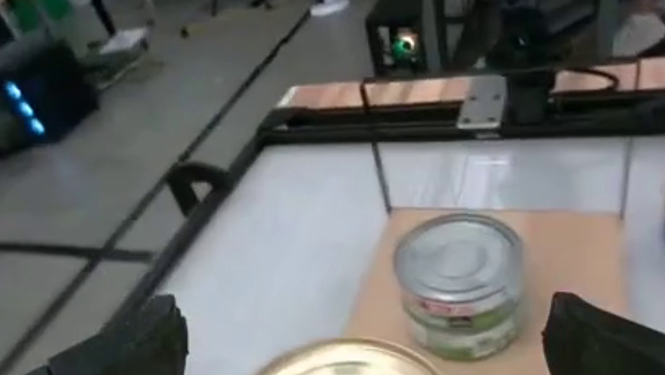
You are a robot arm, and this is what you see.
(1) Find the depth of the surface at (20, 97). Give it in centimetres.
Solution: Maybe 362.7 cm.
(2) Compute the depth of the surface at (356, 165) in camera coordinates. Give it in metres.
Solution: Maybe 0.720 m.
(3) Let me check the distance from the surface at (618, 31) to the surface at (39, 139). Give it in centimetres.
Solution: I get 369.0 cm.
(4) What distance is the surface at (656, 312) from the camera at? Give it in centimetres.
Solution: Looks like 42.4 cm.
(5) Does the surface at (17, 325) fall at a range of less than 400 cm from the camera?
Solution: Yes.
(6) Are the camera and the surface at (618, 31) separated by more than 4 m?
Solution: No.
